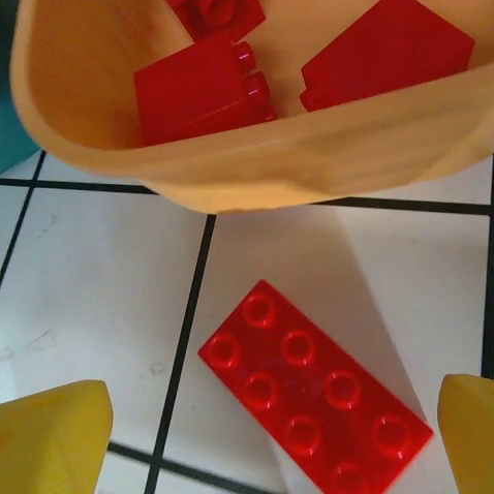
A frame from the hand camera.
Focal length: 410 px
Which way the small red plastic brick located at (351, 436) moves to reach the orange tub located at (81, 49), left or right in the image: left.
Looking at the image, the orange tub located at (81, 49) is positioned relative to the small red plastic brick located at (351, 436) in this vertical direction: up.
